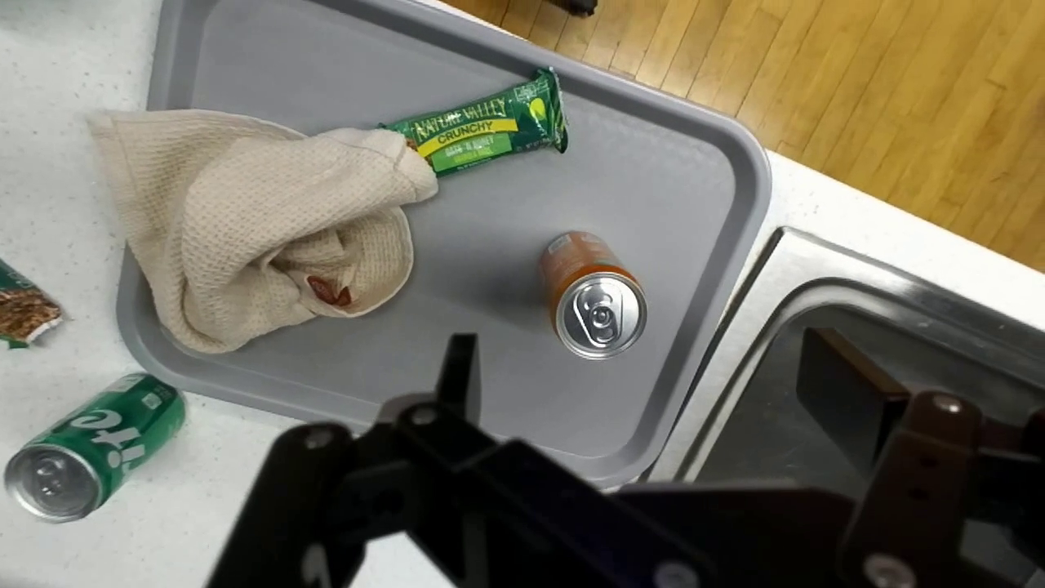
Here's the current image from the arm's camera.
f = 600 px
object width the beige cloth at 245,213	18.6 cm.
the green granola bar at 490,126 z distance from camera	38.4 cm.
